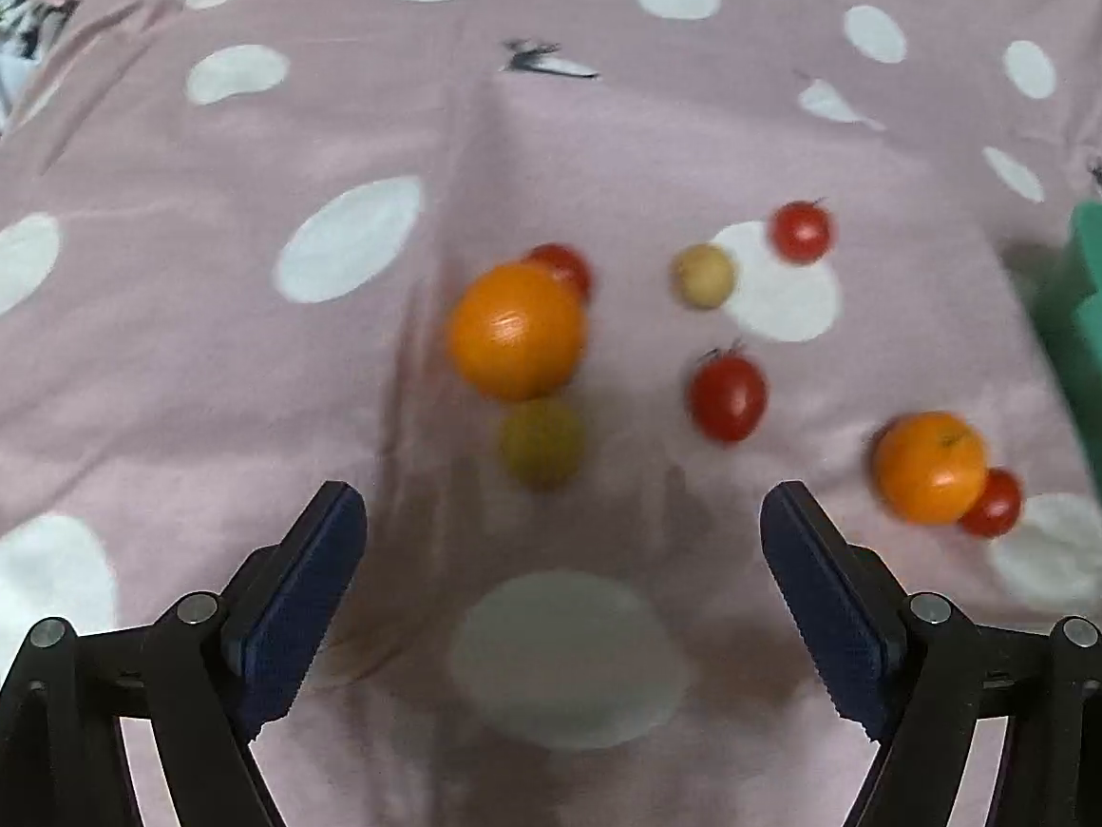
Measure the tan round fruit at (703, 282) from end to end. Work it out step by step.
Actual span ≈ 2.7 cm
Edge pixels: (703, 243), (703, 309)
Span in pixels = 309 - 243 = 66 px
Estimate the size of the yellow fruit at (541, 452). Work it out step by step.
Actual span ≈ 2.9 cm
Edge pixels: (541, 398), (541, 490)
Span in pixels = 490 - 398 = 92 px
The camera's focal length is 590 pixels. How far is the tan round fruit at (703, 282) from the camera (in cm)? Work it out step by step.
Depth = focal length * actual span / span in pixels = 590 * 2.7 / 66 = 24.1 cm
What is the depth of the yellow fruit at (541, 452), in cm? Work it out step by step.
Depth = focal length * actual span / span in pixels = 590 * 2.9 / 92 = 18.6 cm
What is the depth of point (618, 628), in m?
0.159
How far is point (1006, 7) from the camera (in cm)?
43.3
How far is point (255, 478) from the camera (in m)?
0.153
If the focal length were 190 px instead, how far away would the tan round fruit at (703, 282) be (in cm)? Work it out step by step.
Depth = focal length * actual span / span in pixels = 190 * 2.7 / 66 = 7.8 cm
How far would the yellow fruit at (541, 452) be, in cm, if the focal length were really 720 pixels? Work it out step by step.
Depth = focal length * actual span / span in pixels = 720 * 2.9 / 92 = 22.7 cm
